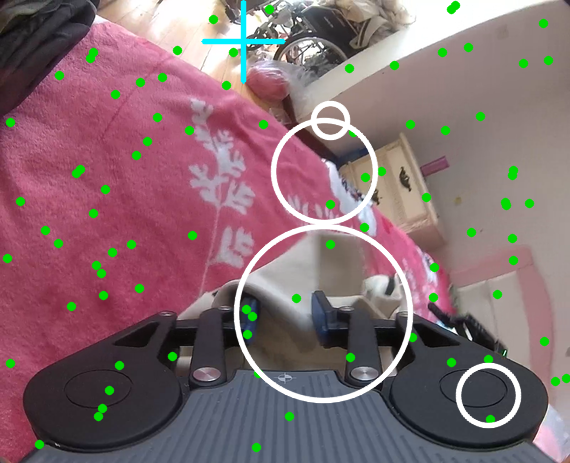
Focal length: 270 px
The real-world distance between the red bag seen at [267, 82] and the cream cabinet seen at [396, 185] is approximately 90.2 cm.
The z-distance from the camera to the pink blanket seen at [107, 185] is 16.2 cm.
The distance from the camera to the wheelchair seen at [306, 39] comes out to 133.7 cm.
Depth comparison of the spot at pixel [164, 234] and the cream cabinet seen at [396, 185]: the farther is the cream cabinet seen at [396, 185].
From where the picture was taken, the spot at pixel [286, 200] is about 32.2 cm away.
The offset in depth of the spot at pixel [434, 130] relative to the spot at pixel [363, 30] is 23.4 cm.
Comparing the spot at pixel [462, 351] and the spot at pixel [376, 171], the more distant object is the spot at pixel [376, 171].
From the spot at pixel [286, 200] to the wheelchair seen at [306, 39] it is 155.6 cm.
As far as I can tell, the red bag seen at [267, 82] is 132.2 cm from the camera.
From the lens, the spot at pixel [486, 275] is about 111.4 cm away.
